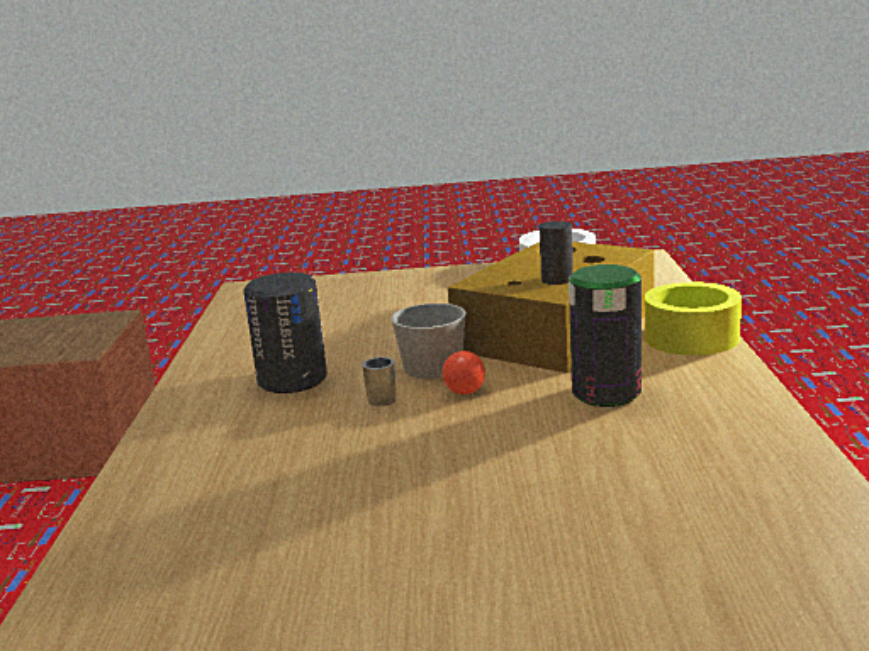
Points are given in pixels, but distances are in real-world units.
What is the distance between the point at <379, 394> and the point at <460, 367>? 8.4 cm
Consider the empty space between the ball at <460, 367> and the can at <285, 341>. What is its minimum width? 13.3 cm
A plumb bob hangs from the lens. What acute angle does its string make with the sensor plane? 20°
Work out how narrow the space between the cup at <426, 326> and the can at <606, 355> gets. 12.3 cm
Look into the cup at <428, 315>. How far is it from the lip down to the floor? 5.2 cm
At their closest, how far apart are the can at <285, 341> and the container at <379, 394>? 6.6 cm
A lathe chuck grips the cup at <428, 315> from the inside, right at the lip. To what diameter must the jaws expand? 7.2 cm
